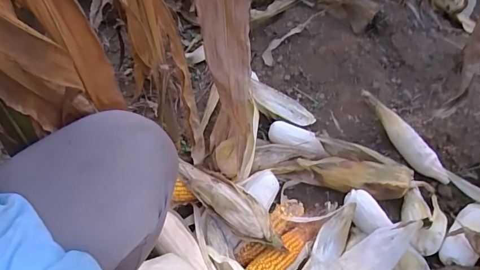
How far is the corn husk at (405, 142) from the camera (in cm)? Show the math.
Edge pixels: (361, 90), (446, 184)
Real span ≈ 27.8 cm
Span in the image = √((446 − 361)² + (184 − 90)²) = 127 px
Focal length ≈ 360 px
Distance from the camera = focal length × real span / span in the image = 360 × 27.8 / 127 = 78.8 cm
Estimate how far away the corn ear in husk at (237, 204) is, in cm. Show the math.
Edge pixels: (180, 158), (276, 248)
Real span ≈ 24.9 cm
Span in the image = √((276 − 180)² + (248 − 158)²) = 132 px
Distance from the camera = focal length × real span / span in the image = 360 × 24.9 / 132 = 67.9 cm
